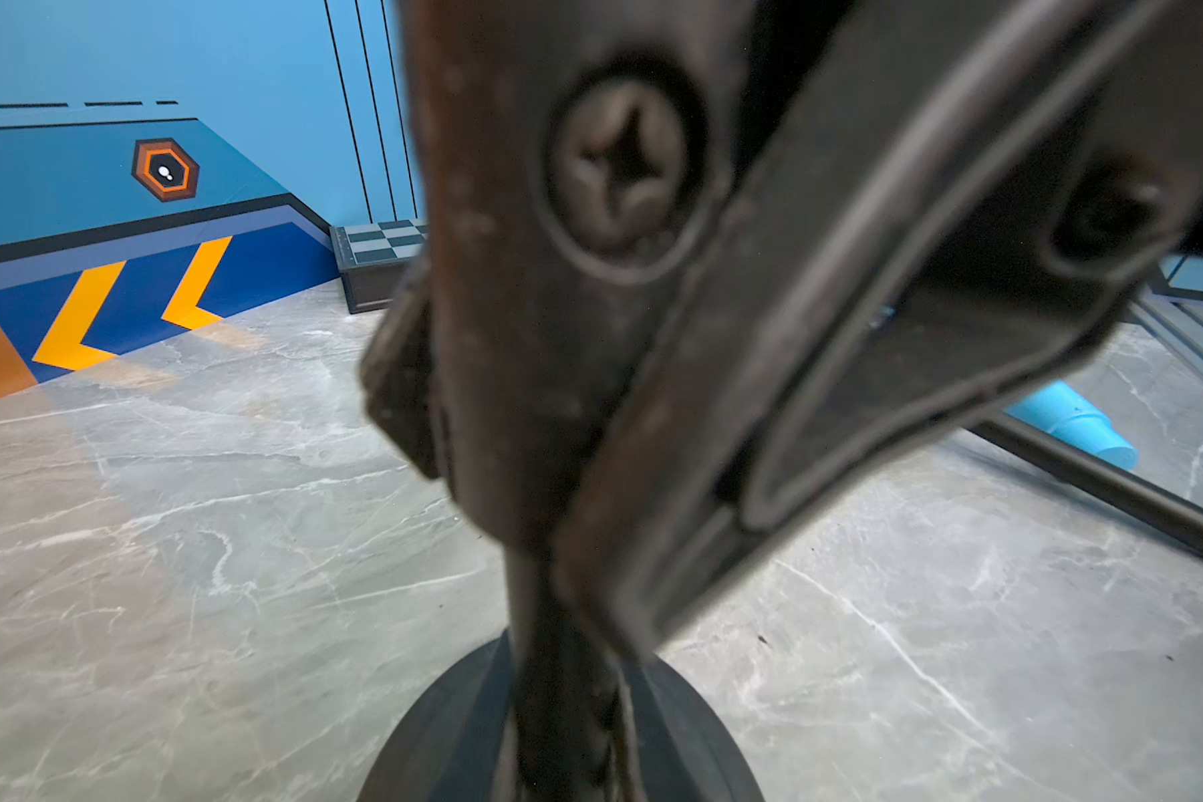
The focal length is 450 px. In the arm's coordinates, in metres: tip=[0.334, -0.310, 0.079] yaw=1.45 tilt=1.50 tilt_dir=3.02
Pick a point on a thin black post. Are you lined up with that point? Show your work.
Thin black post: at (549, 625)
Spot straight below the gripper: (565, 795)
Gap right in the picture ≈ -0.003 m
Gap up in the picture ≈ -0.019 m, ignoring height (the point only appears above the landing spot because of the viewpoint)
Picture right, in the arm's axes = (cos(yaw), sin(yaw)) = (cos(1.45), sin(1.45)) = (0.121, 0.993)
Picture up, in the arm's axes = (-sin(yaw), cos(yaw)) = (-0.993, 0.121)
Move = gap right × picture right + gap up × picture up = -0.003 × (0.121, 0.993) + (-0.019) × (-0.993, 0.121) = (0.019, -0.005) m
Target = tip + move = (0.334, -0.310) + (0.019, -0.005) = (0.353, -0.315) m
Length of the move = √(0.019² + (-0.005)²) = 0.01965 m
Lined up (within 0.02 m)? 0.01965 < 0.02, so yes
